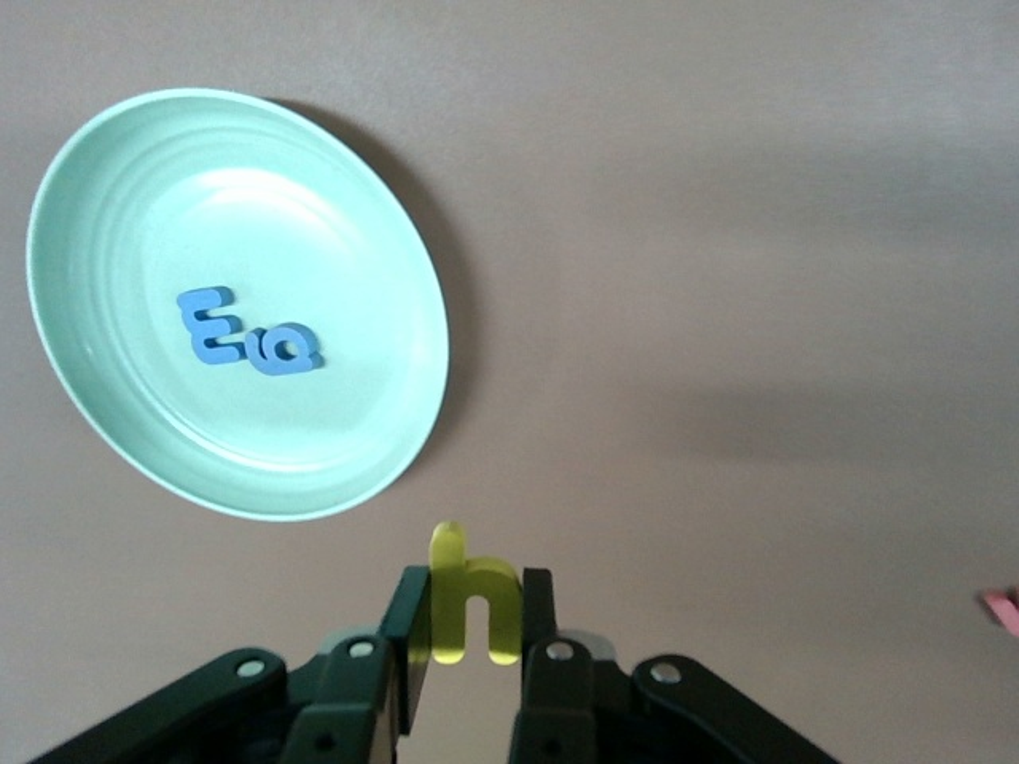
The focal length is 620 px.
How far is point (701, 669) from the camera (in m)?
0.11
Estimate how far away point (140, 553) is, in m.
0.37
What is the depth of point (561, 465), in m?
0.31
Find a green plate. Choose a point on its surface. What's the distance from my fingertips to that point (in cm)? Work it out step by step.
Where the fingertips would meet: pixel (475, 622), depth ≈ 16.4 cm
Green plate: pixel (203, 191), depth ≈ 27.8 cm
Forward = object depth − fingertip depth = 27.8 − 16.4 = 11.4 cm
Right of the fingertips ≈ -13.1 cm
Down from the fingertips ≈ -15.2 cm
Total distance = √(forward² + right² + down²) = √(11.4² + (-13.1)² + (-15.2)²) = 23.1 cm
